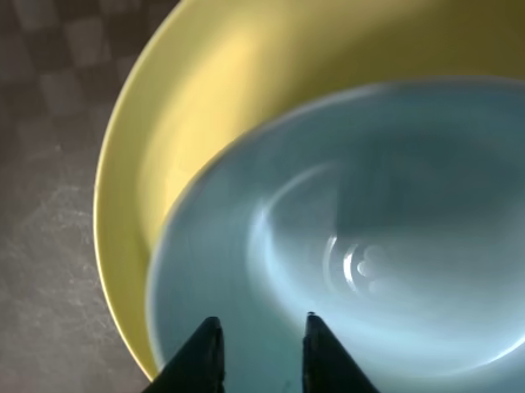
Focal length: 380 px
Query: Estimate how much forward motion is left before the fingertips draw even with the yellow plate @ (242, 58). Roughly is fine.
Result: 0.05 metres
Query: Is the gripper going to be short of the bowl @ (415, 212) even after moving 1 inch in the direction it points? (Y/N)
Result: Y
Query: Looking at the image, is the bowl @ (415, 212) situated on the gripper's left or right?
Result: right
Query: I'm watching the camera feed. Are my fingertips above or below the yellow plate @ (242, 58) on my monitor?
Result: below
